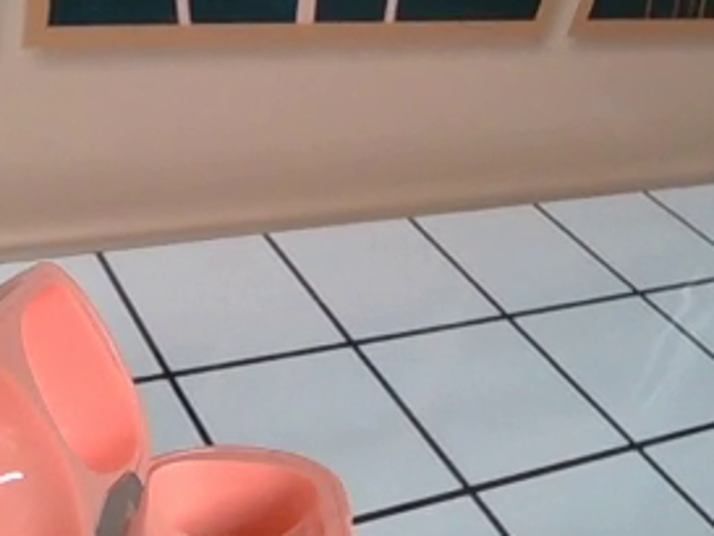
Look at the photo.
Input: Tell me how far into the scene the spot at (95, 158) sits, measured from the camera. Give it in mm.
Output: 537 millimetres
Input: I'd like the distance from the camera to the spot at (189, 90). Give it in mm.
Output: 545 millimetres
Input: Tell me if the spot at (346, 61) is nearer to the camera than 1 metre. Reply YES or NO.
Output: YES
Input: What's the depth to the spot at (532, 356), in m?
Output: 0.553 metres
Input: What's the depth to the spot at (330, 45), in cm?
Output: 57.6 centimetres
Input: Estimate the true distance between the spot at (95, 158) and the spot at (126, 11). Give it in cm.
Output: 8.2 centimetres
